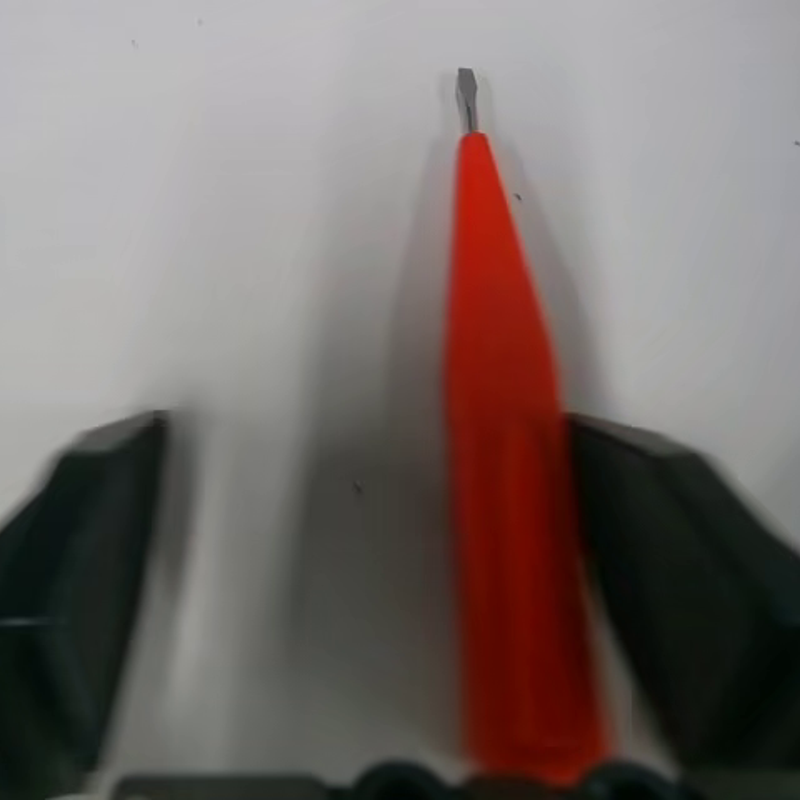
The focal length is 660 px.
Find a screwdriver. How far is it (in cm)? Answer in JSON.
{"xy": [532, 707], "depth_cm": 7.9}
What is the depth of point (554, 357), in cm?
9.9
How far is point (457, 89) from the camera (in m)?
0.123
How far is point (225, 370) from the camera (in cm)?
10.5
